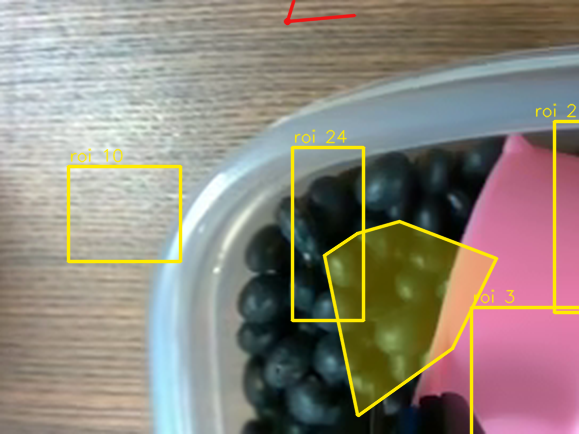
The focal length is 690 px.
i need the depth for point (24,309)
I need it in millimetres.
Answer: approx. 232 mm
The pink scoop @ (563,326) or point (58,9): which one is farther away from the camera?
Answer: point (58,9)
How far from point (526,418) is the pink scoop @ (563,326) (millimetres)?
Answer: approx. 17 mm
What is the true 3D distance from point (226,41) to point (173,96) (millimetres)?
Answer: approx. 23 mm
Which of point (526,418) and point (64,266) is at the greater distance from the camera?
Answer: point (64,266)
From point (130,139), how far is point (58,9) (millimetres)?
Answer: approx. 43 mm
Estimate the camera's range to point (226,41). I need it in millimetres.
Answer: approx. 193 mm
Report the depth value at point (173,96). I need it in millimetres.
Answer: approx. 202 mm
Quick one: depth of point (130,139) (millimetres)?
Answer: approx. 209 mm
